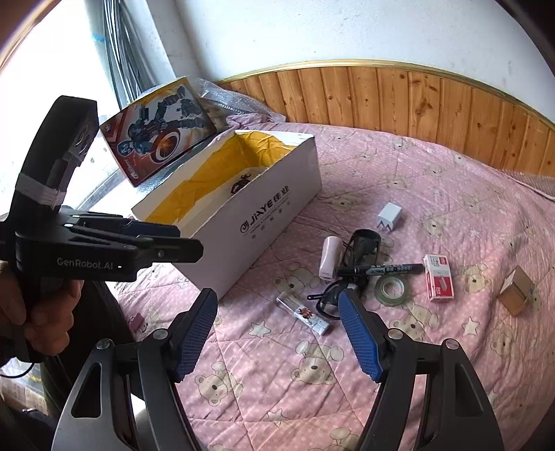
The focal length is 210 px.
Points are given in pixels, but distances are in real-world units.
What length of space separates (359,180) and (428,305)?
0.290 metres

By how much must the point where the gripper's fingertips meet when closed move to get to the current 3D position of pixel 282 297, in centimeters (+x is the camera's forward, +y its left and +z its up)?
(15.5, -0.7, -4.9)

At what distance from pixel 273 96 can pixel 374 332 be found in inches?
33.26

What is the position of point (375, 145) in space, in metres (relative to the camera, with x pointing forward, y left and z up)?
(0.501, -0.267, 0.243)

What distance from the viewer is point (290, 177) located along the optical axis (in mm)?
327

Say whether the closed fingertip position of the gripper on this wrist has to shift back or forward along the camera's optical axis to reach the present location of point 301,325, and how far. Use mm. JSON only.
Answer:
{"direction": "forward", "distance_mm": 128}

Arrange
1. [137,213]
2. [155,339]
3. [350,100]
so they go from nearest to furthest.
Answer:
[155,339], [137,213], [350,100]

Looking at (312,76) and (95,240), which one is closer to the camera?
(95,240)

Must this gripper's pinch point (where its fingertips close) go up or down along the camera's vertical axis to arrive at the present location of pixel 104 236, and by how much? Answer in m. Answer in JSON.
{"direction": "up", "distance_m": 0.036}

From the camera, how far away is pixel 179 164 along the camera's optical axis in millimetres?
740

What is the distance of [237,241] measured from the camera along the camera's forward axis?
0.957 feet

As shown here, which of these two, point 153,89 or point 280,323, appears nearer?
point 280,323

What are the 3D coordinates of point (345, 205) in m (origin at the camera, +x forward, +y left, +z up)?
(0.380, -0.127, 0.055)

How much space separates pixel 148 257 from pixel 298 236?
0.269 m

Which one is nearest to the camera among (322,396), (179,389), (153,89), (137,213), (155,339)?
(155,339)

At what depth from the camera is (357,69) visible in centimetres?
43.9

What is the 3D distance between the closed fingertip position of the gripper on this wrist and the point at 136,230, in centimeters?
13.9

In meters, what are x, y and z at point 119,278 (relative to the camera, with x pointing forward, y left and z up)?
(0.088, 0.082, -0.023)

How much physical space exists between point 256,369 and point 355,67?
72.3 centimetres

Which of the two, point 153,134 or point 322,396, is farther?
point 153,134

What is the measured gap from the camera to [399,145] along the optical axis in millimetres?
478

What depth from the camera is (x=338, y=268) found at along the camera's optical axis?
25.7 cm

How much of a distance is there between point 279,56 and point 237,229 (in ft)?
2.186

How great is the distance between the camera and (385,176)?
0.408m

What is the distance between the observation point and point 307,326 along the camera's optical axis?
25.5 centimetres

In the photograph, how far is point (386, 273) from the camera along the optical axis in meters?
0.253

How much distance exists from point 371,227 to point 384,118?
1.355ft
